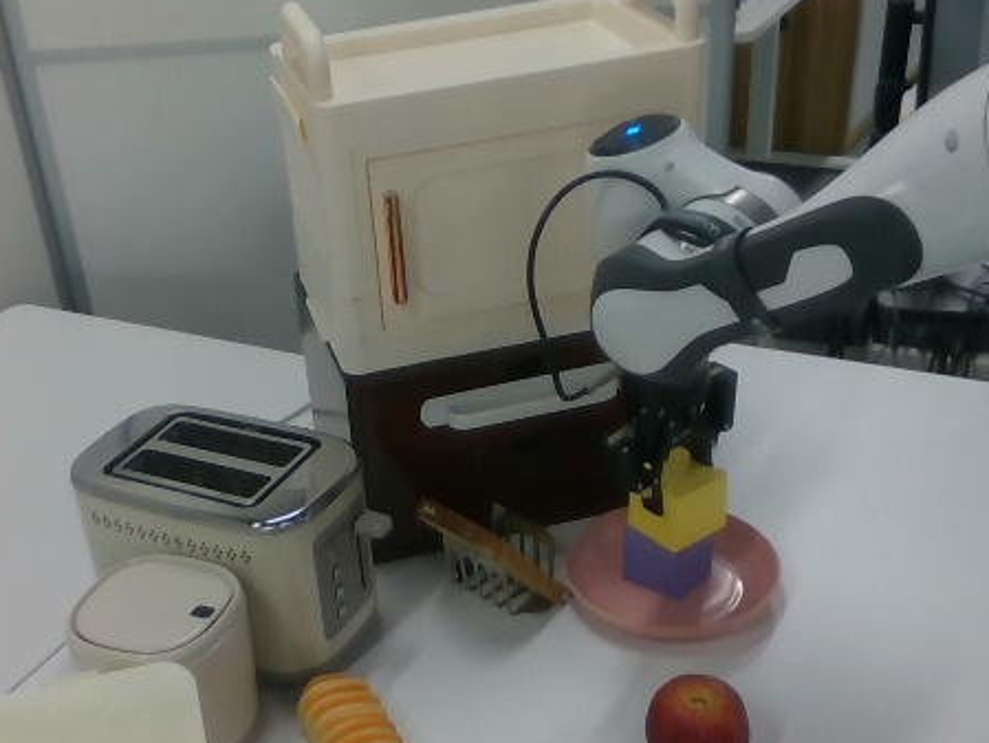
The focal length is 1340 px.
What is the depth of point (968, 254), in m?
0.76
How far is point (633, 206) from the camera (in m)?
0.98
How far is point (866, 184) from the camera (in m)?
0.77
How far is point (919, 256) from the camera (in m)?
0.77
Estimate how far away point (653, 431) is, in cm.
113.1
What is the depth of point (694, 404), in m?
1.13
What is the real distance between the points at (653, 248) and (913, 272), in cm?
19.1
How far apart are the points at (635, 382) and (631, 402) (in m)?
0.03
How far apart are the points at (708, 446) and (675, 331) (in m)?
0.32
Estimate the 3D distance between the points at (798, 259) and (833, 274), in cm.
2.3
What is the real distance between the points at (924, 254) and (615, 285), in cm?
21.2
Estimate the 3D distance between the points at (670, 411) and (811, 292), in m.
0.33
